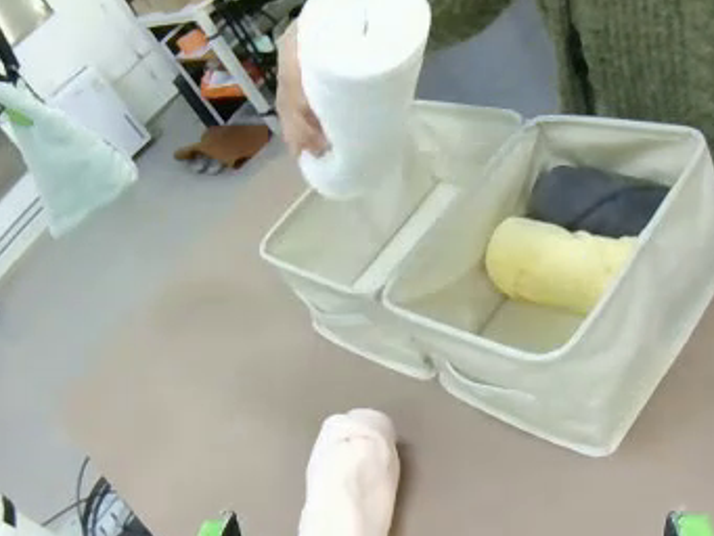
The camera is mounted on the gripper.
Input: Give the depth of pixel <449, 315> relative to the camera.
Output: 0.76 m
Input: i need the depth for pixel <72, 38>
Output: 4.14 m
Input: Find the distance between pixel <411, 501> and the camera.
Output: 0.70 m
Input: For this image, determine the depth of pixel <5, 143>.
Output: 4.02 m
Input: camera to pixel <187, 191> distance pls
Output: 3.62 m
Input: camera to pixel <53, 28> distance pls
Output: 4.05 m
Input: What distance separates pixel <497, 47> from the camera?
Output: 3.17 m
